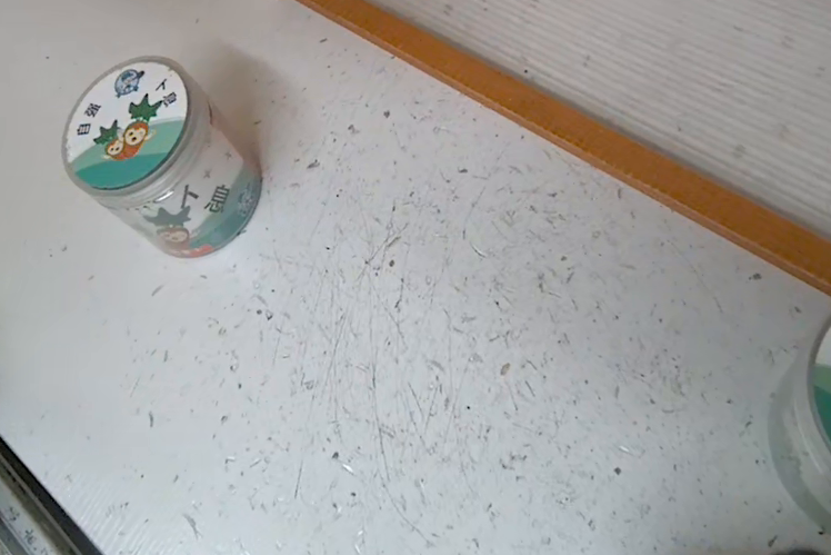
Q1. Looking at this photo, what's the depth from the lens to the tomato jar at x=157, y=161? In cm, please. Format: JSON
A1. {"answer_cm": 39.4}

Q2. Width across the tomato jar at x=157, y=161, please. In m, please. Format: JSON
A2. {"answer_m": 0.074}

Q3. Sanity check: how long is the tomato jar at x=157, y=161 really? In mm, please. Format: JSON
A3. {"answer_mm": 116}

